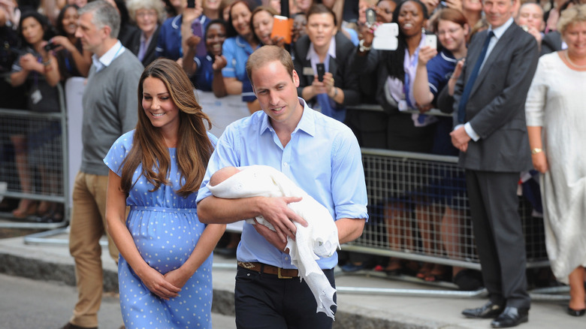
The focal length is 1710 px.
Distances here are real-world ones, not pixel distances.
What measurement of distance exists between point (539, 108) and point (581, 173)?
23.5 inches

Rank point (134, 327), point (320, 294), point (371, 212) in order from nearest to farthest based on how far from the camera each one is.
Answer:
point (320, 294), point (134, 327), point (371, 212)

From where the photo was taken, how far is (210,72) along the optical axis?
16.8 meters

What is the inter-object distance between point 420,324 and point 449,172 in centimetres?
199

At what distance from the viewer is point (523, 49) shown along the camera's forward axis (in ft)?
39.5

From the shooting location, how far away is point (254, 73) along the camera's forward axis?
7234 mm

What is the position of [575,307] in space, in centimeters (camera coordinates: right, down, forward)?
(209, 106, 1270)

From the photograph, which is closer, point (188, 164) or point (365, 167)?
point (188, 164)

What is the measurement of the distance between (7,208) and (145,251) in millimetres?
12800

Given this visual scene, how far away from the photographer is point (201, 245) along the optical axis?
873cm

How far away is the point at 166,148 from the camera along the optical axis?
29.6 feet

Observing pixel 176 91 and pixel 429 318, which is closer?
pixel 176 91

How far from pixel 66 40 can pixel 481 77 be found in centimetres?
668

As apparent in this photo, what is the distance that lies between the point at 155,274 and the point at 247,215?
182 centimetres

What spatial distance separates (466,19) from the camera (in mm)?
14305

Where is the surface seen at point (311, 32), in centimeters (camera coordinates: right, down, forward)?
(16, -114, 1473)

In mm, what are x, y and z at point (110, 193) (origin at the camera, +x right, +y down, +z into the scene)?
(-964, 153, 9055)

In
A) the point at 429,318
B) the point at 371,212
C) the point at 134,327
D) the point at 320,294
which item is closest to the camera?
the point at 320,294

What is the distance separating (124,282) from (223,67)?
739 cm

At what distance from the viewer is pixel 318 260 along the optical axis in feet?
24.5

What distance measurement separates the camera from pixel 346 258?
51.4ft

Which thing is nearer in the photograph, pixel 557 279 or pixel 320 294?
pixel 320 294

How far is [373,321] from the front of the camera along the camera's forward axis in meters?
12.7
